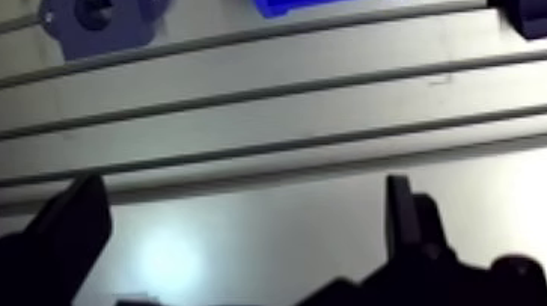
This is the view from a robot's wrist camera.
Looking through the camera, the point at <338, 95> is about 47.2 centimetres away.
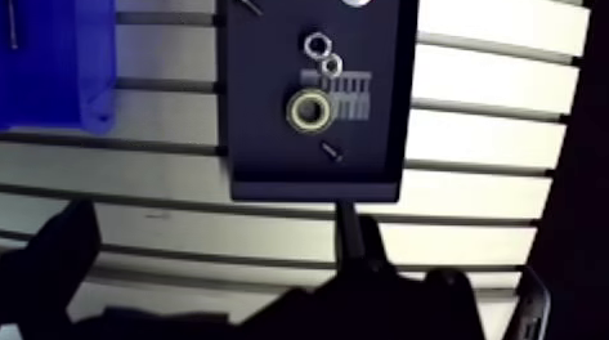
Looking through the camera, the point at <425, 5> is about 33.3 centimetres away.
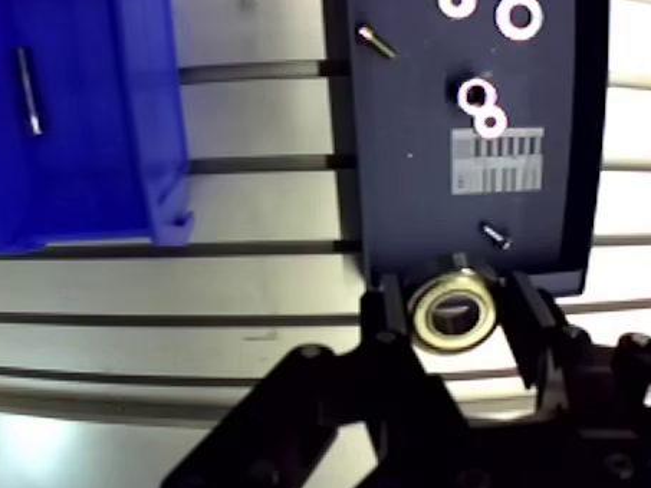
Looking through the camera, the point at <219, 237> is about 30.9 centimetres away.
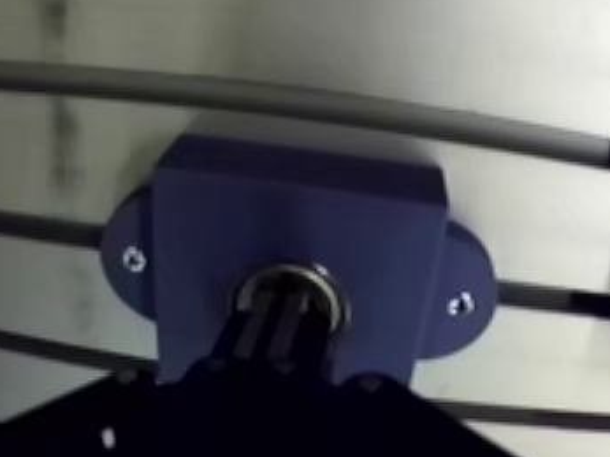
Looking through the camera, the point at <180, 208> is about 17.1 centimetres away.
